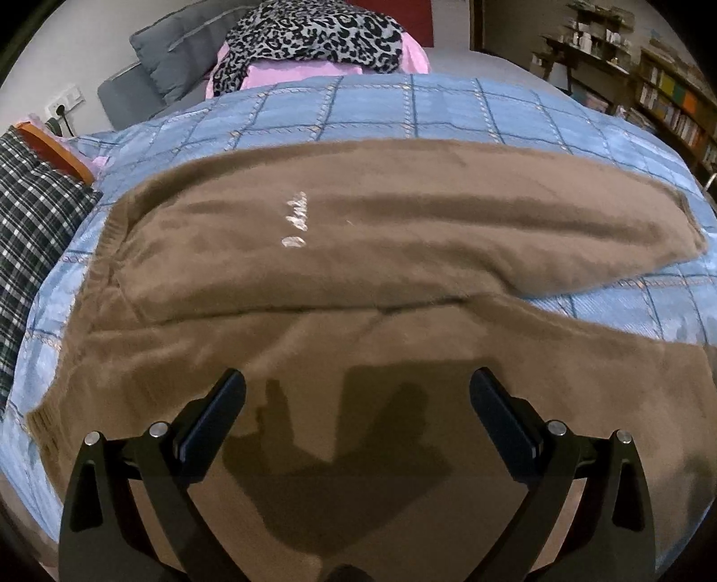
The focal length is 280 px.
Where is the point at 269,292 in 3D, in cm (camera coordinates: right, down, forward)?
(-5.2, -0.2, 16.1)

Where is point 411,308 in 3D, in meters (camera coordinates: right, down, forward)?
(0.035, 0.008, 0.169)

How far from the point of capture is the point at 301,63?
614 millimetres

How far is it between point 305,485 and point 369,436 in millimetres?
44

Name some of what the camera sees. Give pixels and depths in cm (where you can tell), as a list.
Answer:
- blue checked bedspread (358, 112): 35.1 cm
- leopard-print cloth (313, 35)
- plaid garment (32, 215)

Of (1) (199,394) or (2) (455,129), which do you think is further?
(2) (455,129)

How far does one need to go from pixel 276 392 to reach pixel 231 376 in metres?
0.049

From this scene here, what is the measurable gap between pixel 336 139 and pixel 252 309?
0.266 meters

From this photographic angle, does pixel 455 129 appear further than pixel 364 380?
Yes

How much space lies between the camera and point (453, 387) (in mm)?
142

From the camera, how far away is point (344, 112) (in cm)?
35.3

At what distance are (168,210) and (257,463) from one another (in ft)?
0.896

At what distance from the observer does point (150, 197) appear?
24.7 cm

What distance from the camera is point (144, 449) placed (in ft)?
0.169

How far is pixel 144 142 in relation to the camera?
0.398 m

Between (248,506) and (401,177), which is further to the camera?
(401,177)

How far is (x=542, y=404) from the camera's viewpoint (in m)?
0.127

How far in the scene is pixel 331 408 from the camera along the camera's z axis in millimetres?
139
